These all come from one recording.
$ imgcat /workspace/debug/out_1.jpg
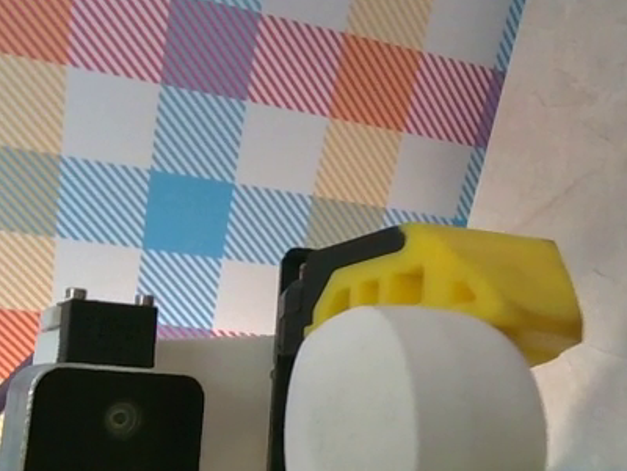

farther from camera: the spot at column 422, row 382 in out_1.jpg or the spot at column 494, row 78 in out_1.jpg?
spot at column 494, row 78 in out_1.jpg
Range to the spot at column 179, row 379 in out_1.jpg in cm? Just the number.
15.2
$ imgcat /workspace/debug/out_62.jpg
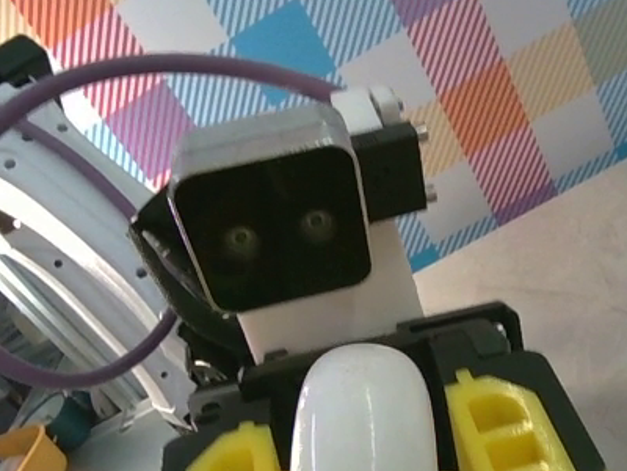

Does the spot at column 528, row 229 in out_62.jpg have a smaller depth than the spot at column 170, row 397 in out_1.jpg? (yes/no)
No.
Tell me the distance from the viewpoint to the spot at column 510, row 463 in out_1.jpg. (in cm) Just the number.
8.1
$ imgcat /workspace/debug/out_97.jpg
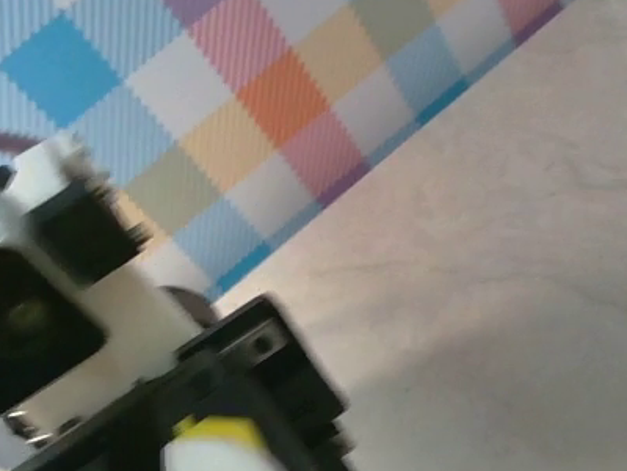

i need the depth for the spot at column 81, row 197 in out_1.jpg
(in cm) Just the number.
65.9
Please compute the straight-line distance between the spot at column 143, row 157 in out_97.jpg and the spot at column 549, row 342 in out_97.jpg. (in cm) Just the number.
50.5
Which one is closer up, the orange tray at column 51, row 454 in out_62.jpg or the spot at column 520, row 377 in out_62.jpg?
spot at column 520, row 377 in out_62.jpg
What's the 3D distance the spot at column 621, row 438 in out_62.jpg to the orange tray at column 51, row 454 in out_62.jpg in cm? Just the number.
68.5
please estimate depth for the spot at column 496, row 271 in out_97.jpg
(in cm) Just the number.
52.9
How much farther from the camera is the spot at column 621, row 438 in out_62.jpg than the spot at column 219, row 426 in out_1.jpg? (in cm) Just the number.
25.8
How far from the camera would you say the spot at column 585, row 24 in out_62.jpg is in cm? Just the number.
71.1
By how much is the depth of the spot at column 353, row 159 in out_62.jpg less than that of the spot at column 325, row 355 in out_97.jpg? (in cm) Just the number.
44.3
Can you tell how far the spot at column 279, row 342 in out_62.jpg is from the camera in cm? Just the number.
17.6
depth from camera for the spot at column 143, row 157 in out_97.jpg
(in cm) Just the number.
73.9
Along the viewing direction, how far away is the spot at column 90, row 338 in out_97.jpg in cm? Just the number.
15.3
